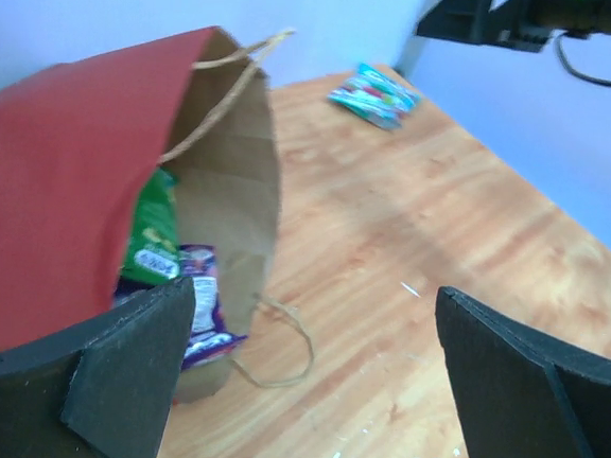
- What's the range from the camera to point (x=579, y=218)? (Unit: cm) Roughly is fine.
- About 73 centimetres.
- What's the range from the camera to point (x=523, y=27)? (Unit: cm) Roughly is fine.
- About 36 centimetres.
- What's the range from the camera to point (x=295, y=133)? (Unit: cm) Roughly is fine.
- About 65 centimetres.
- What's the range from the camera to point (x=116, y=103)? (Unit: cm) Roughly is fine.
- About 27 centimetres.
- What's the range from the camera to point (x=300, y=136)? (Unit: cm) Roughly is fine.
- About 65 centimetres.
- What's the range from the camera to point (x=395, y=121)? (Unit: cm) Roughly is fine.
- About 70 centimetres.
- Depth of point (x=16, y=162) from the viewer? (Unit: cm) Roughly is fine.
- About 27 centimetres.
